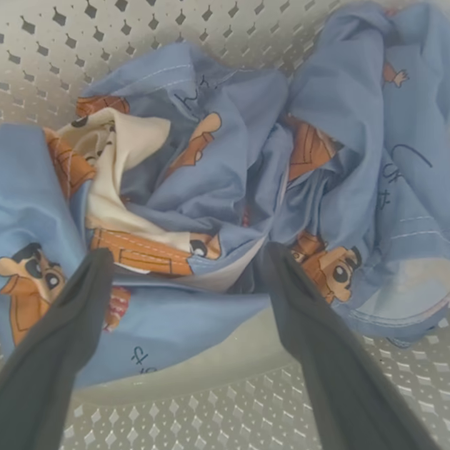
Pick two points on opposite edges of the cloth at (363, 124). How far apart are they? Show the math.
Physical span ≈ 17.2 cm
Edges: (346, 6), (394, 336)
Span in pixels = sqrt((394 - 346)^2 + (336 - 6)^2) = 333 px
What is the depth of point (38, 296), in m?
0.157
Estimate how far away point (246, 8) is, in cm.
16.1
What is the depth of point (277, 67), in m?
0.188
